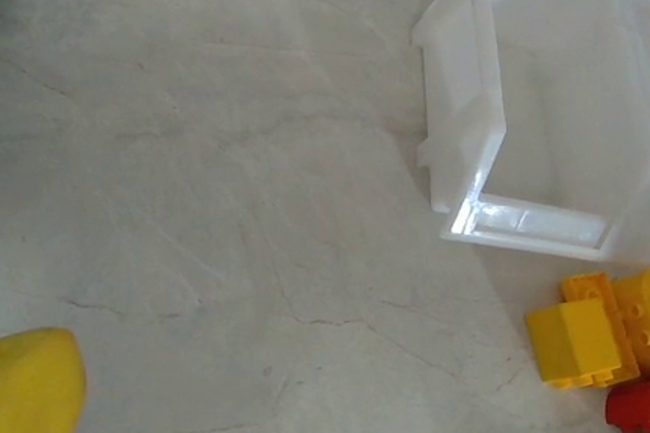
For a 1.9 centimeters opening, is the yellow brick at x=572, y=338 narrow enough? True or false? false
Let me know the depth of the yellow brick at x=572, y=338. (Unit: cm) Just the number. 31.9
